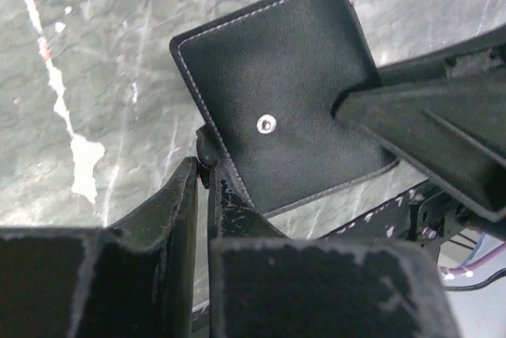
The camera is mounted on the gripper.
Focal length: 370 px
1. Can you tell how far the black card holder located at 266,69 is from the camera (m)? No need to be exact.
Roughly 0.16 m from the viewpoint.
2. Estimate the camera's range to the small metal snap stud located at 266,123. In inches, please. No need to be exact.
I'd estimate 7 in.
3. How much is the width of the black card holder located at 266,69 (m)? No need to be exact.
Looks like 0.08 m.
